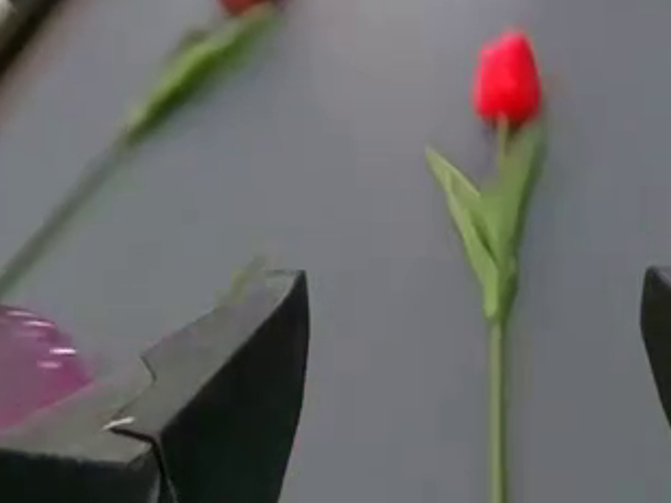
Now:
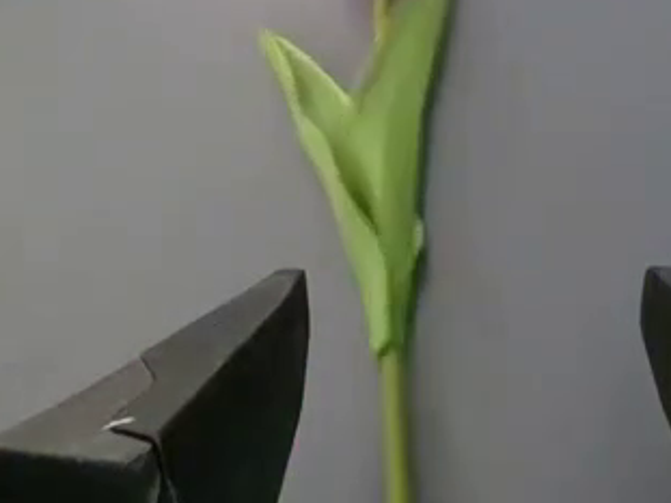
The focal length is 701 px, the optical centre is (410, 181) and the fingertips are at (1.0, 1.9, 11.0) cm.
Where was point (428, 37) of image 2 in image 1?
[527, 165]
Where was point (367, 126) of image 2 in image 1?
[490, 207]
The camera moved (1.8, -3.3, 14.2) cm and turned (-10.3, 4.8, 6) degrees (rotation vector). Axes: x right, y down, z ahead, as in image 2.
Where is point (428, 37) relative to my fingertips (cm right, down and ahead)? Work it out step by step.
Same point in image 1: (527, 165)
Lens distortion: small
Without the rotation = (527, 165) rotated by (10.3, -4.8, -6) degrees = (460, 29)
Parallax in x = 460 − 428 = 32 px
Pixels from centre = 460 − 410 = 50 px
Depth = (focal length × move right − pixels from centre × move ahead) ÷ parallax = (701 × 1.8 − 50 × 14.2) ÷ 32 = (1261.8 − 710) ÷ 32 = 551.8 ÷ 32 = 17.2 cm
Right of the camera = (x − centre x) × depth ÷ focal length = (428 − 410) × 17.2 ÷ 701 = 0.4 cm
Down from the camera = (y − centre y) × depth ÷ focal length = (37 − 181) × 17.2 ÷ 701 = -3.5 cm
From the fingertips = (right, down, depth) − fingertips = (0.4, -3.5, 17.2) − (1.0, 1.9, 11.0) = (-0.6, -5.4, 6.2) cm
Between the fingers? no
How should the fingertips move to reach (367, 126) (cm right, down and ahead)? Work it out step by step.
Same point in image 1: (490, 207)
Lens distortion: small
Without the rotation = (490, 207) rotated by (10.3, -4.8, -6) degrees = (427, 75)
Parallax in x = 427 − 367 = 60 px
Pixels from centre = 427 − 410 = 17 px
Depth = (focal length × move right − pixels from centre × move ahead) ÷ parallax = (701 × 1.8 − 17 × 14.2) ÷ 60 = (1261.8 − 241.4) ÷ 60 = 1020.4 ÷ 60 = 17.0 cm
Right of the camera = (x − centre x) × depth ÷ focal length = (367 − 410) × 17.0 ÷ 701 = -1.0 cm
Down from the camera = (y − centre y) × depth ÷ focal length = (126 − 181) × 17.0 ÷ 701 = -1.3 cm
From the fingertips = (right, down, depth) − fingertips = (-1.0, -1.3, 17.0) − (1.0, 1.9, 11.0) = (-2.0, -3.2, 6.0) cm
Between the fingers? no
